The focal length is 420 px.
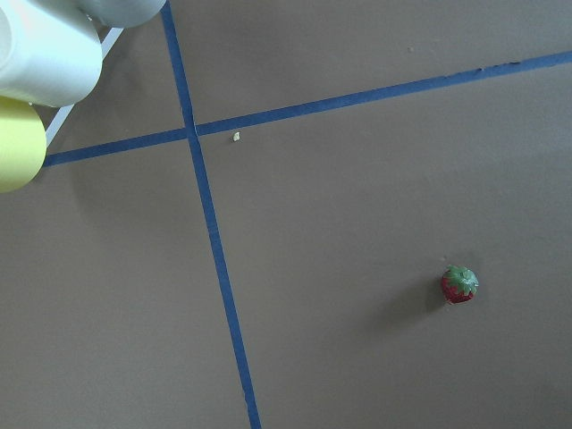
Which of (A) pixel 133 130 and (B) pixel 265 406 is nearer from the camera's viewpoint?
(A) pixel 133 130

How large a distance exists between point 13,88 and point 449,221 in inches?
13.73

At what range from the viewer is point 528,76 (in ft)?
1.22

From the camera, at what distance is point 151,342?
15.49 inches

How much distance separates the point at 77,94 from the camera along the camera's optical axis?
284mm

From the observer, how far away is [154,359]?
1.297ft

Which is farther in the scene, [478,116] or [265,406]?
[265,406]

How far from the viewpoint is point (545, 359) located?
398 millimetres

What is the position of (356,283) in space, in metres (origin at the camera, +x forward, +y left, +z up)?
(0.390, -0.065, -0.063)

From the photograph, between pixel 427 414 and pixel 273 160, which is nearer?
pixel 273 160

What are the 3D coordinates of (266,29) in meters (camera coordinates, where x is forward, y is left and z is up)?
(0.366, 0.017, 0.165)

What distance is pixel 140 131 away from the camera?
14.72 inches

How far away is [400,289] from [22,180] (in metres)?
0.32

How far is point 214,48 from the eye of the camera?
0.37m

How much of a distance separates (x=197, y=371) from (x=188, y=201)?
162 millimetres

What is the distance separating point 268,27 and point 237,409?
1.169ft

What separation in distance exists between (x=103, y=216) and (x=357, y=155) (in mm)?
240

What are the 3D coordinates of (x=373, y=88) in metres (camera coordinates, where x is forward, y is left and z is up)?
(0.372, -0.077, 0.115)

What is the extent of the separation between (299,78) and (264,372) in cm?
27.6

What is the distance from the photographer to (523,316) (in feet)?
1.29

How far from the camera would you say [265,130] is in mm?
375
